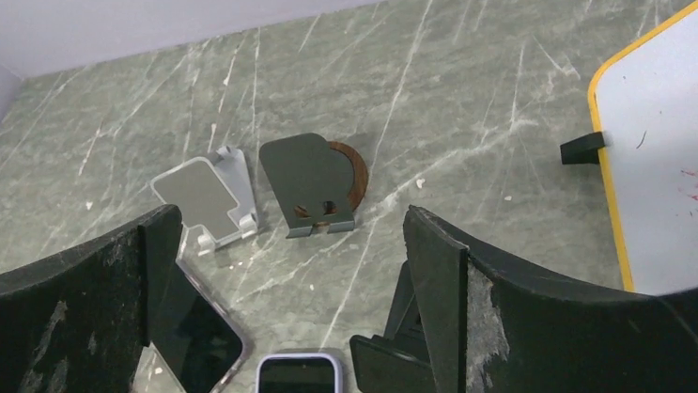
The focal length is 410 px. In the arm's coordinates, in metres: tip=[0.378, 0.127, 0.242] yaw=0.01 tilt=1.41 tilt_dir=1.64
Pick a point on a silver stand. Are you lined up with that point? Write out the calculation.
Silver stand: pixel (202, 196)
Going straight down, the gripper lands at: (405, 319)
Offset right in the image ≈ -0.172 m
Offset up in the image ≈ 0.117 m
Image right, in the arm's axes = (cos(yaw), sin(yaw)) = (cos(0.01), sin(0.01)) = (1.000, 0.010)
Image up, in the arm's axes = (-sin(yaw), cos(yaw)) = (-0.010, 1.000)
Move = offset right · image right + offset up · image up = -0.172 · (1.000, 0.010) + 0.117 · (-0.010, 1.000) = (-0.173, 0.115) m
Goal = tip + move = (0.378, 0.127) + (-0.173, 0.115) = (0.205, 0.242) m
Distance to move = √((-0.173)² + 0.115²) = 0.208 m
Lined up (within 0.02 m)? 0.208 ≥ 0.02, so no
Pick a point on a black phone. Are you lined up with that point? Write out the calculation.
Black phone: pixel (193, 337)
Going straight down, the gripper lands at: (405, 319)
Offset right in the image ≈ -0.206 m
Offset up in the image ≈ -0.003 m
Image right, in the arm's axes = (cos(yaw), sin(yaw)) = (cos(0.01), sin(0.01)) = (1.000, 0.010)
Image up, in the arm's axes = (-sin(yaw), cos(yaw)) = (-0.010, 1.000)
Move = offset right · image right + offset up · image up = -0.206 · (1.000, 0.010) + (-0.003) · (-0.010, 1.000) = (-0.206, -0.005) m
Goal = tip + move = (0.378, 0.127) + (-0.206, -0.005) = (0.172, 0.122) m
Distance to move = √((-0.206)² + (-0.005)²) = 0.206 m
Lined up (within 0.02 m)? 0.206 ≥ 0.02, so no
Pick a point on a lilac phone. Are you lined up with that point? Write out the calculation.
Lilac phone: pixel (298, 376)
Going straight down, the gripper lands at: (405, 319)
Offset right in the image ≈ -0.094 m
Offset up in the image ≈ -0.039 m
Image right, in the arm's axes = (cos(yaw), sin(yaw)) = (cos(0.01), sin(0.01)) = (1.000, 0.010)
Image up, in the arm's axes = (-sin(yaw), cos(yaw)) = (-0.010, 1.000)
Move = offset right · image right + offset up · image up = -0.094 · (1.000, 0.010) + (-0.039) · (-0.010, 1.000) = (-0.094, -0.040) m
Goal = tip + move = (0.378, 0.127) + (-0.094, -0.040) = (0.284, 0.087) m
Distance to move = √((-0.094)² + (-0.040)²) = 0.102 m
Lined up (within 0.02 m)? 0.102 ≥ 0.02, so no
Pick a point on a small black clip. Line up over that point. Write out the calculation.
Small black clip: pixel (581, 148)
Going straight down, the gripper lands at: (405, 319)
Offset right in the image ≈ 0.157 m
Offset up in the image ≈ 0.112 m
Image right, in the arm's axes = (cos(yaw), sin(yaw)) = (cos(0.01), sin(0.01)) = (1.000, 0.010)
Image up, in the arm's axes = (-sin(yaw), cos(yaw)) = (-0.010, 1.000)
Move = offset right · image right + offset up · image up = 0.157 · (1.000, 0.010) + 0.112 · (-0.010, 1.000) = (0.156, 0.114) m
Goal = tip + move = (0.378, 0.127) + (0.156, 0.114) = (0.534, 0.241) m
Distance to move = √(0.156² + 0.114²) = 0.193 m
Lined up before moving (within 0.02 m)? 0.193 ≥ 0.02, so no
